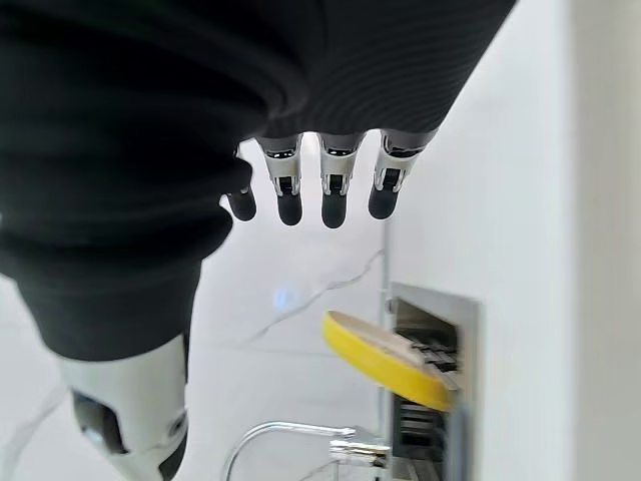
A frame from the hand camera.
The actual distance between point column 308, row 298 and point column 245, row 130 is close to 65 cm.
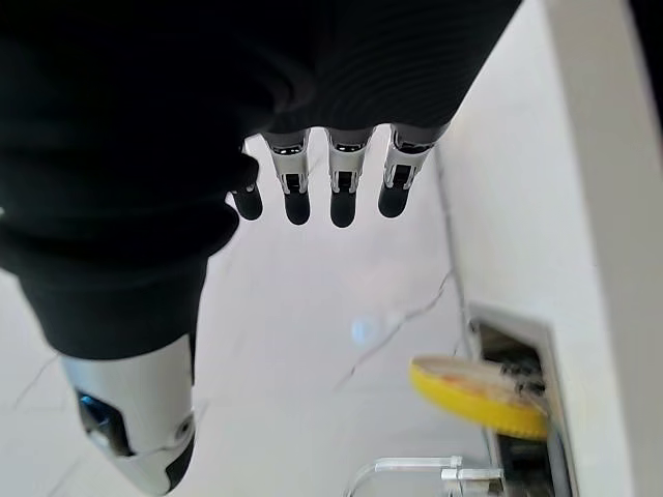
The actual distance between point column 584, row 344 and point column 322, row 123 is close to 26 cm.
